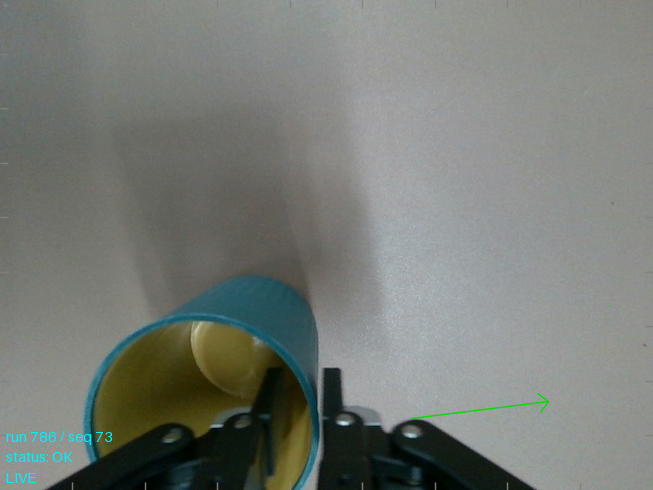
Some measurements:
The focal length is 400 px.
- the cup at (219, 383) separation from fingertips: 3 in.
